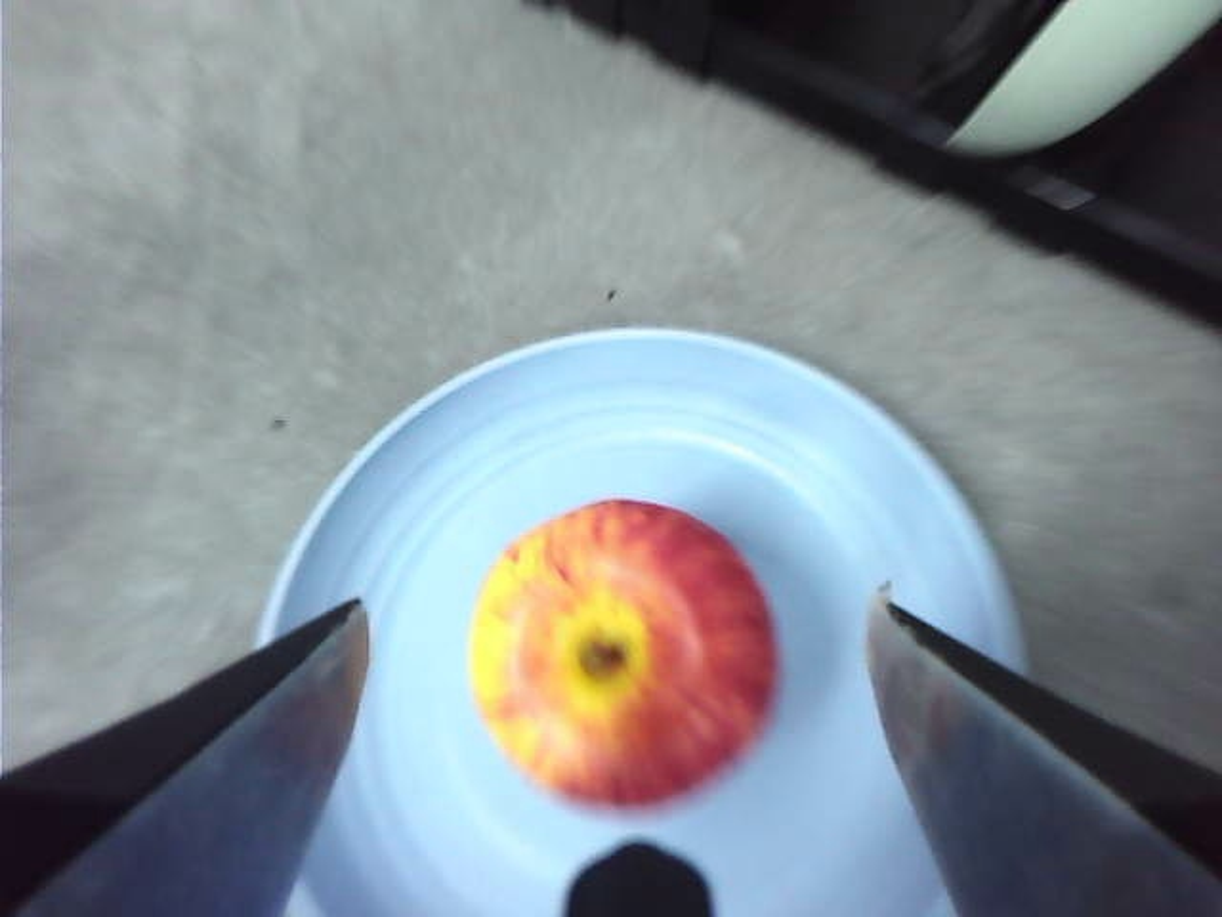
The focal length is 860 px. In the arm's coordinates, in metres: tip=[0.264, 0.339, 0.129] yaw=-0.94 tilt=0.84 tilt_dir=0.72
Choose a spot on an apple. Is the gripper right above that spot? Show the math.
Apple: at (621, 652)
Going straight down, the gripper lands at: (645, 682)
Offset right in the picture ~ -0.004 m
Offset up in the picture ~ 0.006 m
Picture right, in the arm's axes = (cos(yaw), sin(yaw)) = (cos(-0.94), sin(-0.94)) = (0.590, -0.808)
Picture up, in the arm's axes = (-sin(yaw), cos(yaw)) = (0.808, 0.590)
Move = offset right * picture right + offset up * picture up = -0.004 * (0.590, -0.808) + 0.006 * (0.808, 0.590) = (0.002, 0.007) m
Goal = tip + move = (0.264, 0.339) + (0.002, 0.007) = (0.266, 0.346) m
Length of the move = sqrt(0.002**2 + 0.007**2) = 0.007 m
Lined up (within 0.02 m)? 0.007 < 0.02, so yes
